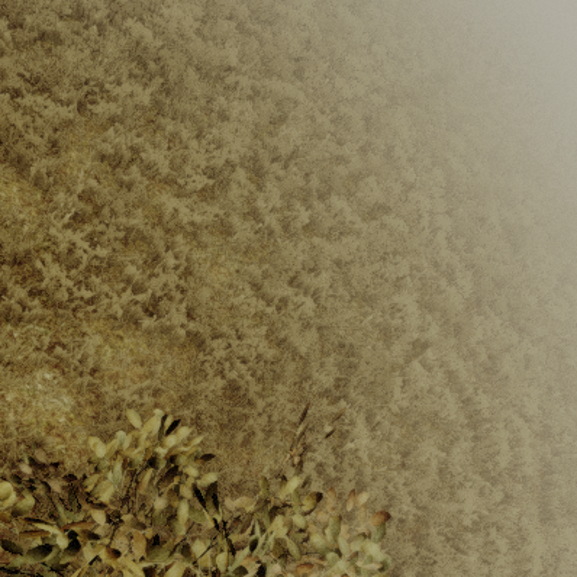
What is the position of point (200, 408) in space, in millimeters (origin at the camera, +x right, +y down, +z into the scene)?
(-855, 1141, 4764)

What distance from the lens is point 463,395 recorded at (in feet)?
26.2

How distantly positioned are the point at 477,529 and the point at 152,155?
680 cm

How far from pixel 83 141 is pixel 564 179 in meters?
19.0

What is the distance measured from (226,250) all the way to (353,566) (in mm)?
4425

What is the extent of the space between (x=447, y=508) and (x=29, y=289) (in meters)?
5.51

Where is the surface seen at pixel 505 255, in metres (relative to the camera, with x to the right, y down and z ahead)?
(5.45, -0.86, 11.50)

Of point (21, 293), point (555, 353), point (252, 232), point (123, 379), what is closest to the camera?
point (21, 293)

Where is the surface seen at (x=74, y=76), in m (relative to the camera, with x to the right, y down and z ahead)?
(-2.84, -2.84, 5.94)

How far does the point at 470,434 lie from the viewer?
748 centimetres

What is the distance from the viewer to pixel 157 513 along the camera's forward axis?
282cm

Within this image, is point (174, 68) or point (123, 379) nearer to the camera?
point (123, 379)

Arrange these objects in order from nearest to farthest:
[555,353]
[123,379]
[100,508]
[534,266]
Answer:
1. [100,508]
2. [123,379]
3. [555,353]
4. [534,266]

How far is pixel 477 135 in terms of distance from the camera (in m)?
13.6

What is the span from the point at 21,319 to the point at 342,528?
3.42m

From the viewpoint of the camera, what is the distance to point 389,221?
28.1 ft

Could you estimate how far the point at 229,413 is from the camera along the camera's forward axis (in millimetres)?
5409

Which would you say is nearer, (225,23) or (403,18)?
(225,23)

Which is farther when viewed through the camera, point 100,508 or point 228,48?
point 228,48

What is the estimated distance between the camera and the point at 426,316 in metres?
8.07

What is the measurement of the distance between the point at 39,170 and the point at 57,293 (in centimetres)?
147

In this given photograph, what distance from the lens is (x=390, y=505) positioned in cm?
617

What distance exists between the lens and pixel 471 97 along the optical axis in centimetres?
1618
